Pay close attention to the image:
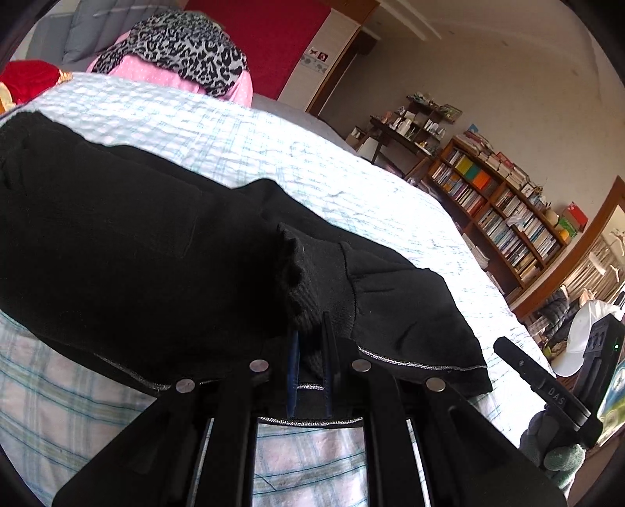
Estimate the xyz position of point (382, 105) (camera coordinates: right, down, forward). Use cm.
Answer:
(122.6, -253.3, 331.9)

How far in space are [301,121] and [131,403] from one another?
2213 mm

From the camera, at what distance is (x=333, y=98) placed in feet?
15.03

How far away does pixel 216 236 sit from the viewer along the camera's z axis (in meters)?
0.16

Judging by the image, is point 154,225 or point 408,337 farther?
point 408,337

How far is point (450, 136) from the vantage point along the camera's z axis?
7.677ft

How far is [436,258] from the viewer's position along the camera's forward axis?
481mm

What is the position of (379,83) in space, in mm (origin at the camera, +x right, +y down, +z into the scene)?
(1286, -3201, 3453)

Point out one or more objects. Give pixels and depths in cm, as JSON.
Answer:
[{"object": "pants", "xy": [117, 242], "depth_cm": 10.0}]

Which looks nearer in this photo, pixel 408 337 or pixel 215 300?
pixel 215 300

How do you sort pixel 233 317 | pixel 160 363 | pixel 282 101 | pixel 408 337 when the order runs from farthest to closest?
pixel 282 101 > pixel 408 337 > pixel 233 317 > pixel 160 363

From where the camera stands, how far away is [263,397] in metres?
0.06

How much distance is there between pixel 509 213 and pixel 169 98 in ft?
7.98

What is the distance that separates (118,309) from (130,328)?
0.01 m

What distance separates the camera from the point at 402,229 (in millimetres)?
498

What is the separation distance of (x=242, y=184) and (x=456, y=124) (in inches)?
123.87

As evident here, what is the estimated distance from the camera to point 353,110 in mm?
3884

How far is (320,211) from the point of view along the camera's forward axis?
1.192 feet
